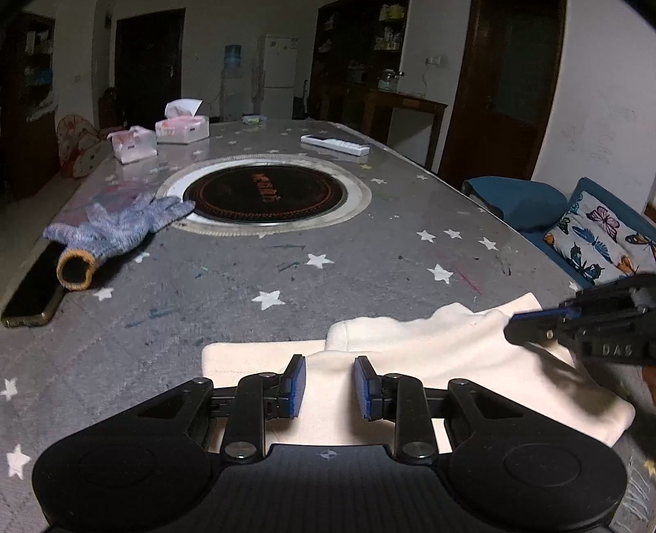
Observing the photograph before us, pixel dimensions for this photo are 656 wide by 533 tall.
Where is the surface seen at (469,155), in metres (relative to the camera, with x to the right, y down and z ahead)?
(1.119, -1.069, 2.102)

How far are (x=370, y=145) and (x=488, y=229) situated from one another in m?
0.42

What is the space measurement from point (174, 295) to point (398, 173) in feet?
1.49

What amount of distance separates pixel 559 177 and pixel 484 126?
0.78m

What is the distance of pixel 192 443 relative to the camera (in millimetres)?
58

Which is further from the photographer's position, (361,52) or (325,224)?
(361,52)

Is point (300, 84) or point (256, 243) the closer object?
point (256, 243)

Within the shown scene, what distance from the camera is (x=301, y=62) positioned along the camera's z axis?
3701 mm

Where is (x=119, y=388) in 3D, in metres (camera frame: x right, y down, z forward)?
(-0.134, 0.064, 0.154)

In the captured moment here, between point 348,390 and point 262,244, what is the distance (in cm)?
18.6

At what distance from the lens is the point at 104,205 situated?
13.66 inches

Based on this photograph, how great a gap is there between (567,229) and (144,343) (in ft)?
5.21

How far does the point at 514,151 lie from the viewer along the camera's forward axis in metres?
1.70

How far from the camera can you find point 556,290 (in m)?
0.29

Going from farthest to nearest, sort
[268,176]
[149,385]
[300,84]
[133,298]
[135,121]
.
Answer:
[300,84] → [135,121] → [268,176] → [133,298] → [149,385]

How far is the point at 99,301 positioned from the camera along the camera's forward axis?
20.8cm

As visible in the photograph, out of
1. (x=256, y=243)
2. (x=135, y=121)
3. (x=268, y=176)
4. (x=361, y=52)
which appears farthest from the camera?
(x=135, y=121)

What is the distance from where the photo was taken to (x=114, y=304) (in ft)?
0.68

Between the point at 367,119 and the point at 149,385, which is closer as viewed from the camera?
the point at 149,385

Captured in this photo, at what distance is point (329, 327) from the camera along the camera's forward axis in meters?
0.20

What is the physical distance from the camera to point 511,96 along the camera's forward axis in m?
1.57

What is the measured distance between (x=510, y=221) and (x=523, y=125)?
1148 mm

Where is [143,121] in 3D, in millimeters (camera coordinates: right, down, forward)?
(-2689, -2400, 3310)
